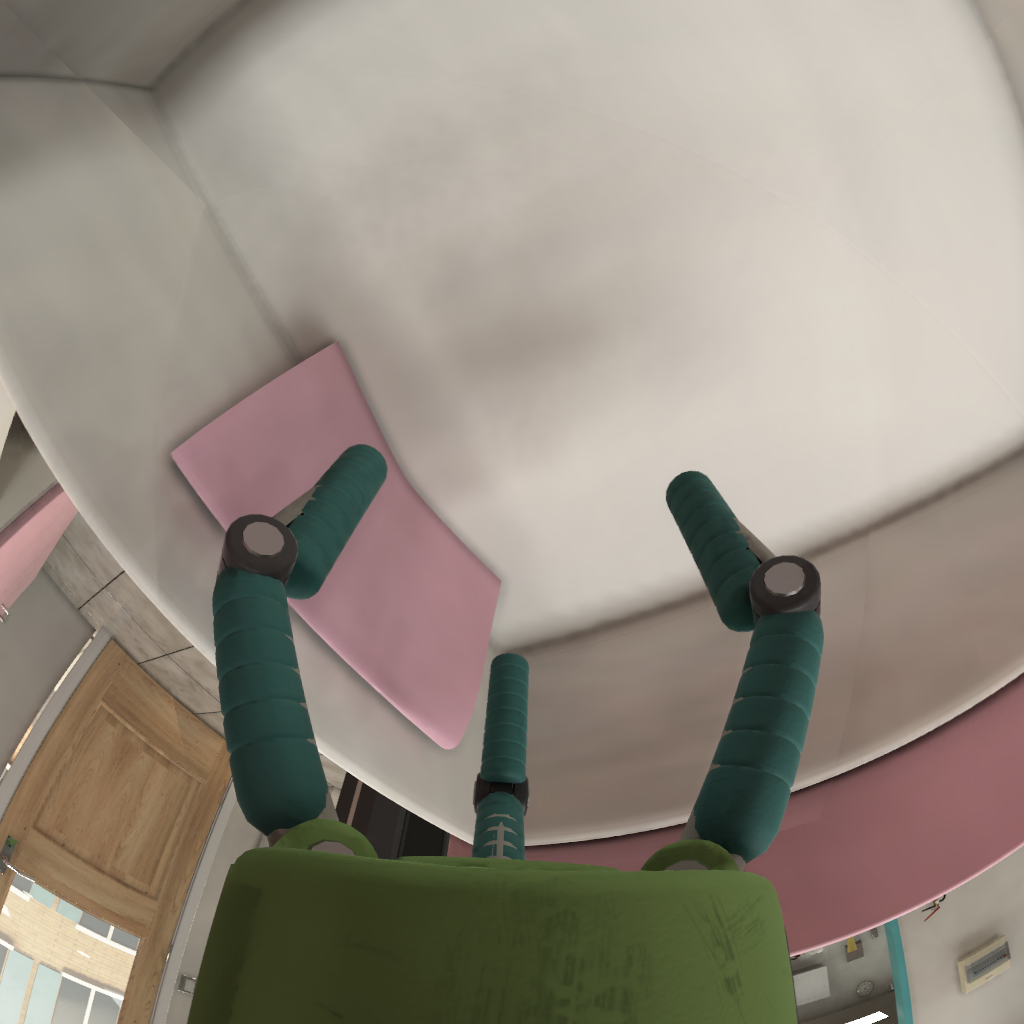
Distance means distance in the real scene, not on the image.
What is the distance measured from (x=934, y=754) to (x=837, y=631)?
0.323ft

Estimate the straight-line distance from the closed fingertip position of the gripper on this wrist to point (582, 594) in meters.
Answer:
0.180

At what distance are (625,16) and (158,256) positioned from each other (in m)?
0.239

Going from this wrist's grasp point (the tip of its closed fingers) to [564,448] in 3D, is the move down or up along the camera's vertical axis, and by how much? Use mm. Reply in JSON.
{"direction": "up", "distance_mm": 48}

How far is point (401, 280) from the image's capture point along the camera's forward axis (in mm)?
196

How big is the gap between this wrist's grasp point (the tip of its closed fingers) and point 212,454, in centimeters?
11.0

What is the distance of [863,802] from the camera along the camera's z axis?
0.468ft

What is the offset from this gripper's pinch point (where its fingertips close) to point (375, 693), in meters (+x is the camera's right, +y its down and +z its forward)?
(-0.066, 0.070, 0.065)

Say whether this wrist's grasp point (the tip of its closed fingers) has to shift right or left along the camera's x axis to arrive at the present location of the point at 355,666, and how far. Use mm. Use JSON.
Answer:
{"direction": "left", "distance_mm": 65}

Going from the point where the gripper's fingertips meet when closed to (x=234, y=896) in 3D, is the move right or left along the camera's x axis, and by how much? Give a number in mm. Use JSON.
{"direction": "left", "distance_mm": 32}

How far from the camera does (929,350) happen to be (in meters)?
0.181

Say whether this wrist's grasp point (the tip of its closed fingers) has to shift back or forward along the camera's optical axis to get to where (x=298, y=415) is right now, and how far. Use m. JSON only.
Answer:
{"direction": "forward", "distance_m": 0.047}

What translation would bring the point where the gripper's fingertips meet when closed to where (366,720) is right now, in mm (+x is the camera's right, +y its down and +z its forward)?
(-67, 79, 52)

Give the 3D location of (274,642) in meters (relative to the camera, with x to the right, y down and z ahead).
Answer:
(-0.036, 0.020, 0.061)

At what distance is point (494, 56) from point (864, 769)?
1.265ft

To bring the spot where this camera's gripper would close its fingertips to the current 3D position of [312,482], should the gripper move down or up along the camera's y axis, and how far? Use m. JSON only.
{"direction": "up", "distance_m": 0.027}

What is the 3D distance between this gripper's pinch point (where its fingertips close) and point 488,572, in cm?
16.1

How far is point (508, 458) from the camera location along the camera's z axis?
247 millimetres

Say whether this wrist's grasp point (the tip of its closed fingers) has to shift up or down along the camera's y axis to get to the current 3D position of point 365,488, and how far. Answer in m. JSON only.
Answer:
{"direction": "up", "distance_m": 0.020}

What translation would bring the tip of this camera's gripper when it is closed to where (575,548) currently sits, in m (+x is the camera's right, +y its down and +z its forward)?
(0.037, 0.008, 0.148)
